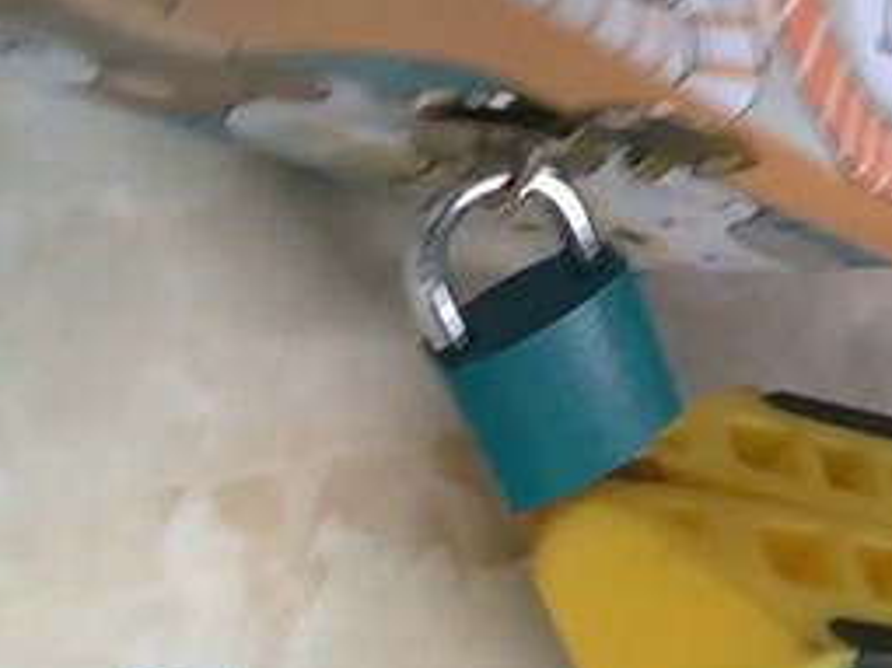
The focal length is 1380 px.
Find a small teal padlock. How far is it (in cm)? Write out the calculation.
Pixel: (554, 368)
Edges: (446, 375), (637, 280)
Size in pixels = √((637 - 446)² + (375 - 280)²) = 213 px
True size ≈ 2.4 cm
Depth = focal length × true size / size in pixels = 1380 × 2.4 / 213 = 15.5 cm
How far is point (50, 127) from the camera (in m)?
0.148
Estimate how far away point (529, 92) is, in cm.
12.3
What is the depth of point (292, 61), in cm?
12.3
